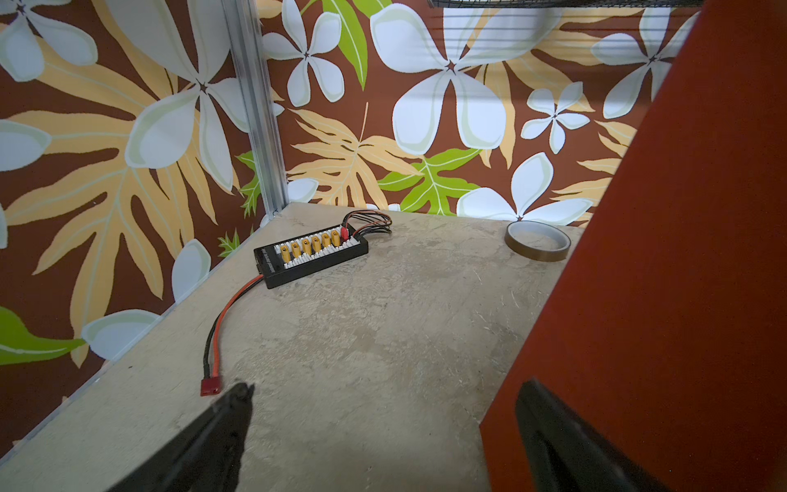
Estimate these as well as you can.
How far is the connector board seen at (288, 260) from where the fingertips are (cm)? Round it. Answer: 29 cm.
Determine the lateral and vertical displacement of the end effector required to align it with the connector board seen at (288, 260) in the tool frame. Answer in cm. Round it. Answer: 13 cm left, 9 cm down.
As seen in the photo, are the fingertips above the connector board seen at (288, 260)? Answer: No.
